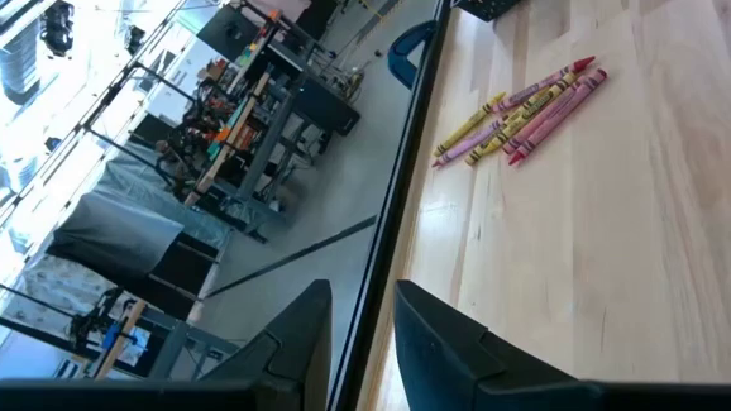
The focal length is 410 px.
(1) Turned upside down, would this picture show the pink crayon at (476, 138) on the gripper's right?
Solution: no
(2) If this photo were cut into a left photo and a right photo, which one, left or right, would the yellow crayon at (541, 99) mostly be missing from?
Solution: left
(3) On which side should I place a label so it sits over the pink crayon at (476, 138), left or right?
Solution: right
